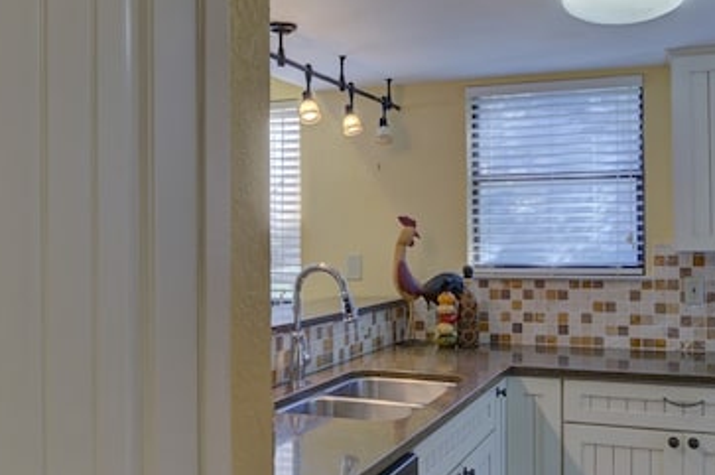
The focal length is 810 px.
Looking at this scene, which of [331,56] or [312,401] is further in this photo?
[331,56]

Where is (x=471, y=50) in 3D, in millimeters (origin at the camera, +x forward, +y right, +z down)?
(3232, 448, -732)

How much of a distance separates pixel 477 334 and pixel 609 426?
842 millimetres

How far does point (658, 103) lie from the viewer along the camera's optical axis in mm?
3537

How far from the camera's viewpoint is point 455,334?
357 cm

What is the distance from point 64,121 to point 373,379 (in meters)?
2.17

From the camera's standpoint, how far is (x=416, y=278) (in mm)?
3826

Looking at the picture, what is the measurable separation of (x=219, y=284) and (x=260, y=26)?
0.44 m

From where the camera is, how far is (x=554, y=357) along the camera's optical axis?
3.34m

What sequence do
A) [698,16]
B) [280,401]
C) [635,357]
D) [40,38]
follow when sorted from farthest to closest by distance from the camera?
[635,357], [698,16], [280,401], [40,38]

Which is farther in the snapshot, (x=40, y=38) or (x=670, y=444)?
(x=670, y=444)

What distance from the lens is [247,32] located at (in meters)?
1.26

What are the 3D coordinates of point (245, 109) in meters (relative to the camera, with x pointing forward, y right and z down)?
(1.24, -0.17, -0.19)

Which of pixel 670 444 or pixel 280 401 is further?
pixel 670 444

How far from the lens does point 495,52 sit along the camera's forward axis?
10.7 feet

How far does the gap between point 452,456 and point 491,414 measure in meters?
0.56

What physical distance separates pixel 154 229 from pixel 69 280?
0.53ft

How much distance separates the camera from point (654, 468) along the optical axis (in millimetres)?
2923

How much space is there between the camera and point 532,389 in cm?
307

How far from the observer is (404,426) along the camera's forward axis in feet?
6.61

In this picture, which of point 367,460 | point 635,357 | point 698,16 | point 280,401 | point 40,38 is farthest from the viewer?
point 635,357

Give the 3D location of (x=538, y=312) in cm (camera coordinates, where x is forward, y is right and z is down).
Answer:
(367, 82, 34)

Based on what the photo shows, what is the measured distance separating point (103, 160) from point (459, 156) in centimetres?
302
